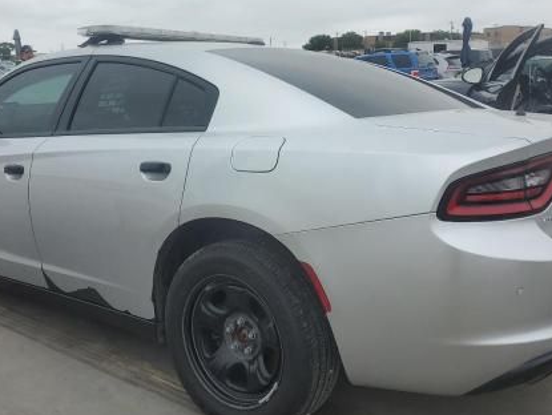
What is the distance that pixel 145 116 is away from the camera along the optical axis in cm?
287

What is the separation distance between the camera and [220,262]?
94.4 inches

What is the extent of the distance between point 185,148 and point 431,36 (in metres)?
76.5

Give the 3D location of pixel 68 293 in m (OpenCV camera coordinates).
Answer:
(-0.97, 0.40, 3.13)

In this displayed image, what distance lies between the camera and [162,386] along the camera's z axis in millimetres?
2917

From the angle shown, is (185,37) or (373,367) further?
(185,37)

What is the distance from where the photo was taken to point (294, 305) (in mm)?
2241

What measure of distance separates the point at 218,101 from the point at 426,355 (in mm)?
1219

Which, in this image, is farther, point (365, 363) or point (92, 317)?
point (92, 317)

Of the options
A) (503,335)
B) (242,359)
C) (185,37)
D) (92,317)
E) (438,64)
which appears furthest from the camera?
(438,64)

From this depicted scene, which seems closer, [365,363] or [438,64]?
[365,363]

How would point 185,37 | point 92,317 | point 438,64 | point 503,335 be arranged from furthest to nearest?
point 438,64
point 185,37
point 92,317
point 503,335

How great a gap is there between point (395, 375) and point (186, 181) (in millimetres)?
1007

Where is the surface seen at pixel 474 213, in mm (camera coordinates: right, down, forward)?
(586, 17, 2035)

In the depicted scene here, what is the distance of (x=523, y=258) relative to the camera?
2005 millimetres

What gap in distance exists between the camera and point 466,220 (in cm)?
203

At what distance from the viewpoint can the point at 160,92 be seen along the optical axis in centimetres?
285

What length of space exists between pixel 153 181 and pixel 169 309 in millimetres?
499

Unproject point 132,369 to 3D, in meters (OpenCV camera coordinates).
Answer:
(-0.66, 0.74, 3.08)

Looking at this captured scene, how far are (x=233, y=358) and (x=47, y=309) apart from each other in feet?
5.58

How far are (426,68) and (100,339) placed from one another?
19260mm

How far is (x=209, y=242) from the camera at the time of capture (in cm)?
261

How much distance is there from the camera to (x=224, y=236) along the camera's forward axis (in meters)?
2.52
